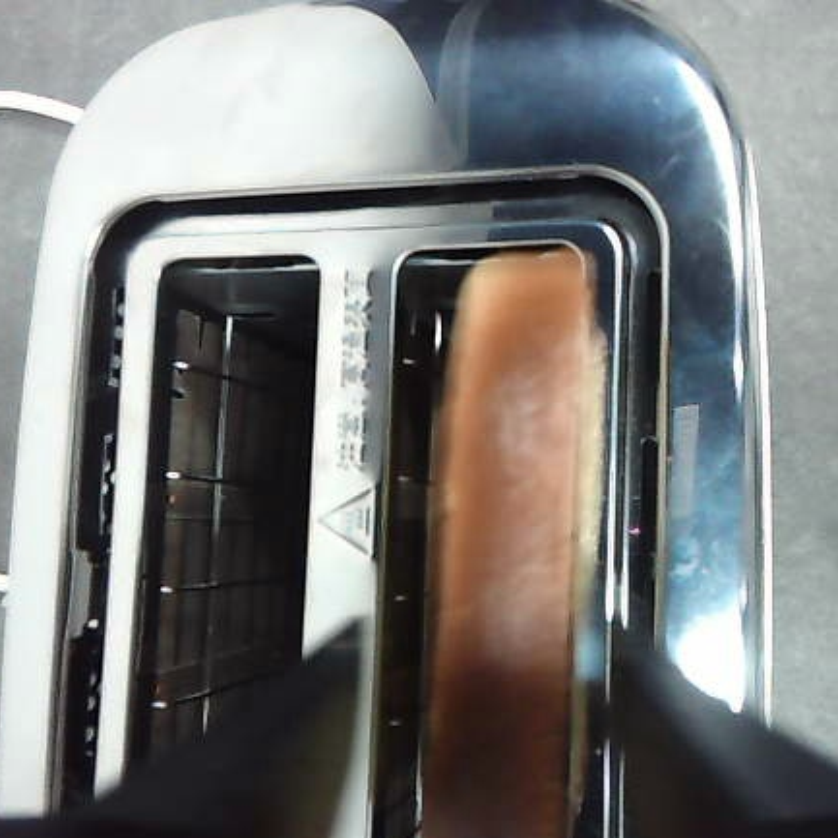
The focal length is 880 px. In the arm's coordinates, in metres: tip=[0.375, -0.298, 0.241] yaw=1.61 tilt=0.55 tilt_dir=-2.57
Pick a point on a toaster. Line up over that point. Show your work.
Toaster: pixel (283, 188)
Going straight down, the gripper lands at: (497, 674)
Gap right in the picture: about -0.053 m
Gap up in the picture: about 0.092 m
Picture right, in the arm's axes = (cos(yaw), sin(yaw)) = (cos(1.61), sin(1.61)) = (-0.039, 0.999)
Picture up, in the arm's axes = (-sin(yaw), cos(yaw)) = (-0.999, -0.039)
Move = gap right * picture right + gap up * picture up = -0.053 * (-0.039, 0.999) + 0.092 * (-0.999, -0.039) = (-0.090, -0.057) m
Goal = tip + move = (0.375, -0.298) + (-0.090, -0.057) = (0.285, -0.355) m
Length of the move = sqrt((-0.090)^2 + (-0.057)^2) = 0.107 m
Already lined up (within 0.02 m)? 0.107 >= 0.02, so no
